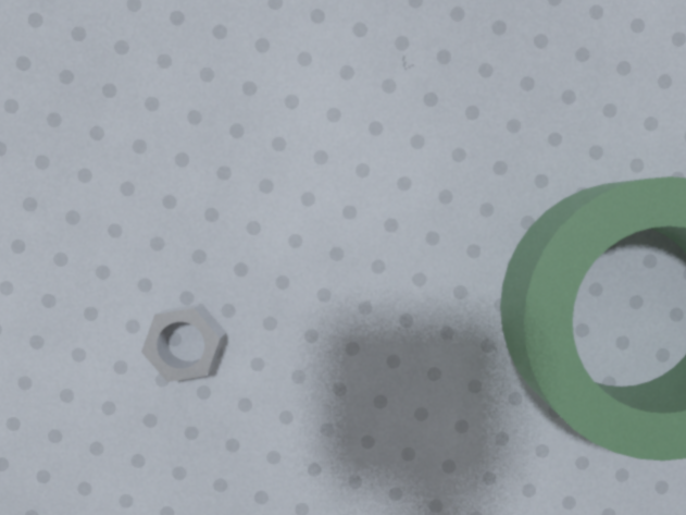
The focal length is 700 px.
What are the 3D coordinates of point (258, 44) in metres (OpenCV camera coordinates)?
(-0.016, -0.041, 0.134)

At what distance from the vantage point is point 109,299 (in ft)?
0.450

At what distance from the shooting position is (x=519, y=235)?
136 mm

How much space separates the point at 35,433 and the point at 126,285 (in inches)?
1.36

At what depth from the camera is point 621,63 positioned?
133 mm

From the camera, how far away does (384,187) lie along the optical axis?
135mm

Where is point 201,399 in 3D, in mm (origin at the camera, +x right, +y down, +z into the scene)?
(-28, 28, 138)

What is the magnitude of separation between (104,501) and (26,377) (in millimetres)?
29

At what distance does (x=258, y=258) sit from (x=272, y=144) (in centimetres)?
2.2

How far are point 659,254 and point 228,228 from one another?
8.4 centimetres

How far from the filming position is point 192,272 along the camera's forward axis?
0.448 ft

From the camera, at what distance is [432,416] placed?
13.8cm

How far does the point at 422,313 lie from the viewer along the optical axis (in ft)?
0.448

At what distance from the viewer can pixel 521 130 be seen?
0.441 ft

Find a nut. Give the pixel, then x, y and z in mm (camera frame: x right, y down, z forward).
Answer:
(163, 353), at (-34, 18, 134)
